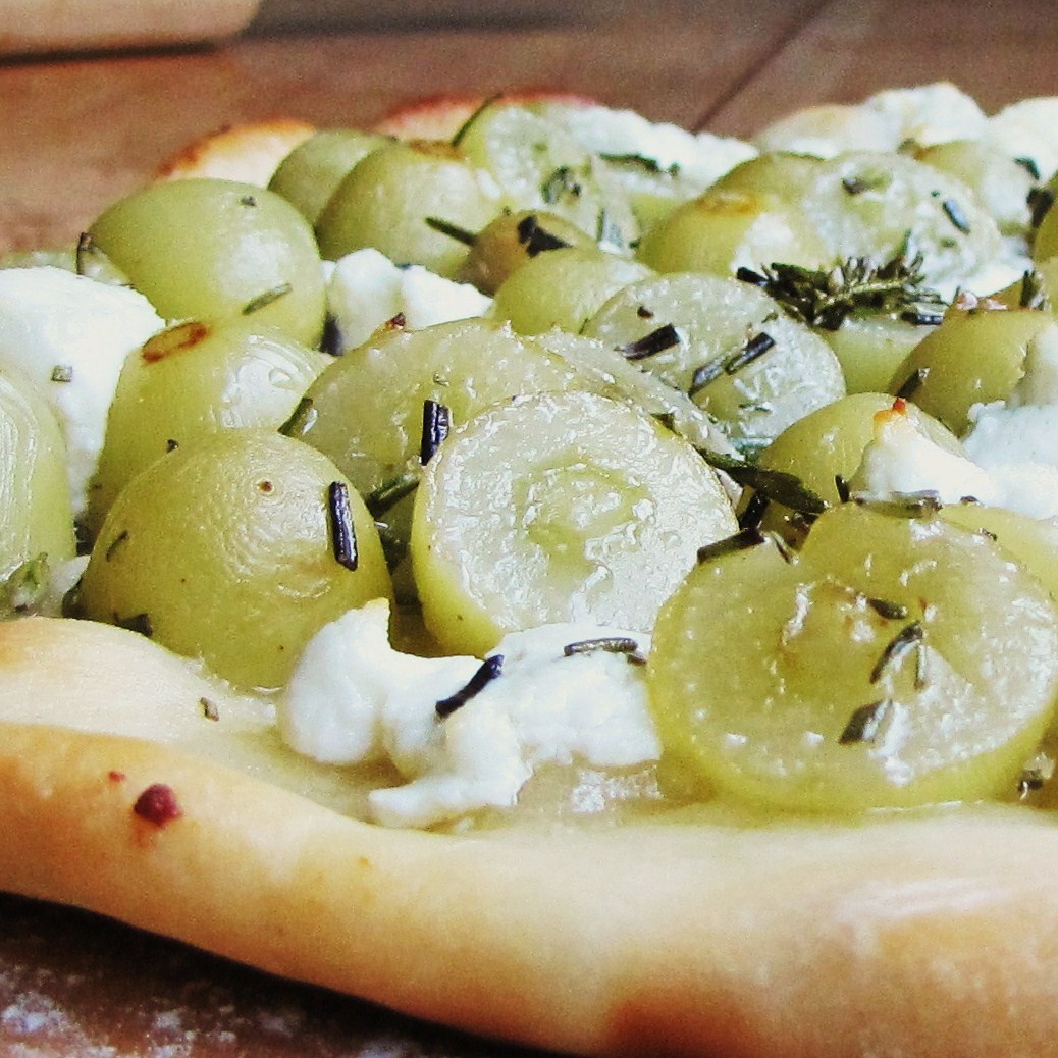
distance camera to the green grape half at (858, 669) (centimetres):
23.4
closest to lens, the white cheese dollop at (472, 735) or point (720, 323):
white cheese dollop at (472, 735)
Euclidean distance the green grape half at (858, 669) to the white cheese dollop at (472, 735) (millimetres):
21
